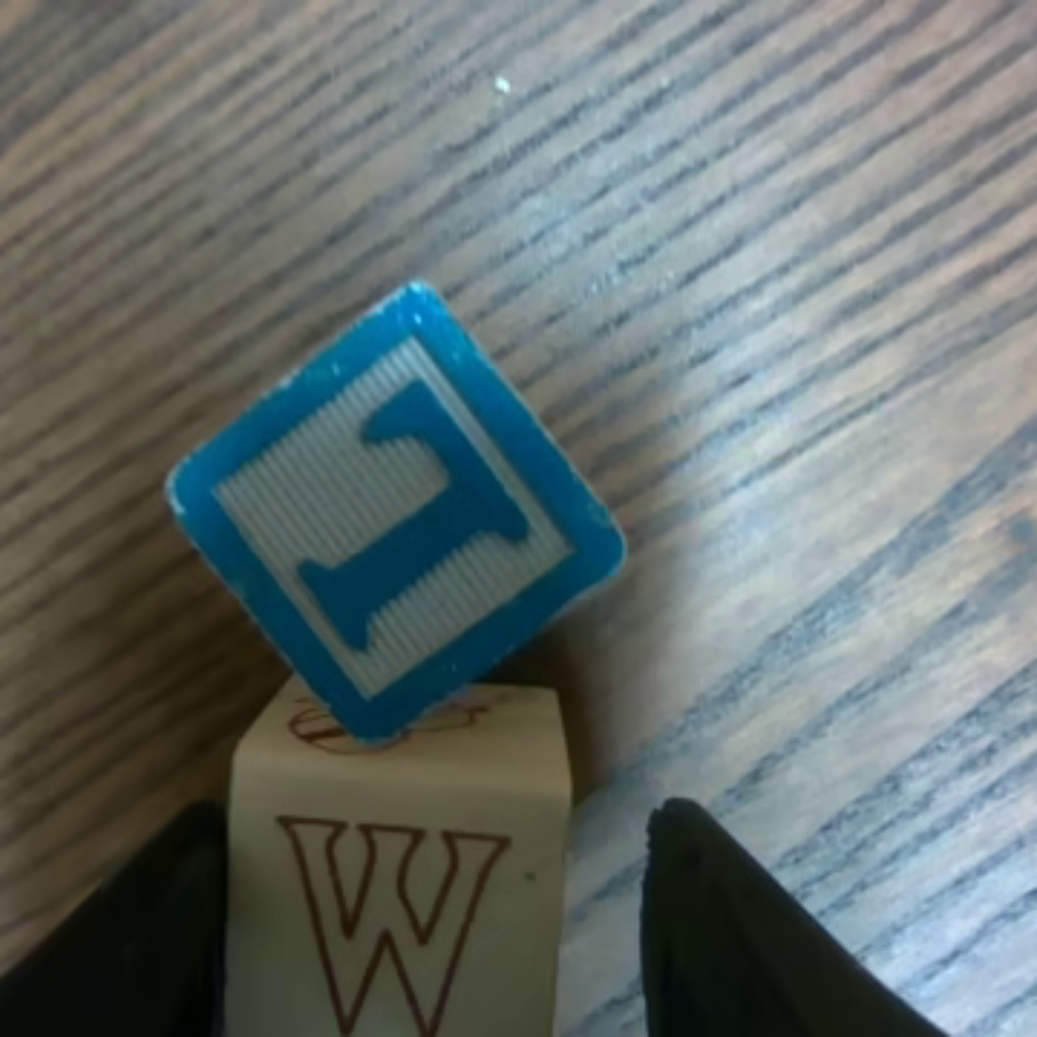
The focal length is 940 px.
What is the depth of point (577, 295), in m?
0.105
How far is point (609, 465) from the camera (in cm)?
10.7
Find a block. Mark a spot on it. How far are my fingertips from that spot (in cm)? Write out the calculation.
Where the fingertips would meet: at (418, 852), depth ≈ 9.5 cm
Block: at (396, 920), depth ≈ 8.2 cm
Ahead = object depth − fingertip depth = 8.2 − 9.5 = -1.3 cm
Right of the fingertips ≈ -0.2 cm
Down from the fingertips ≈ 0.1 cm
Distance = √(ahead² + right² + down²) = √((-1.3)² + (-0.2)² + 0.1²) = 1.3 cm
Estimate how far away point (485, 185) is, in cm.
10.5
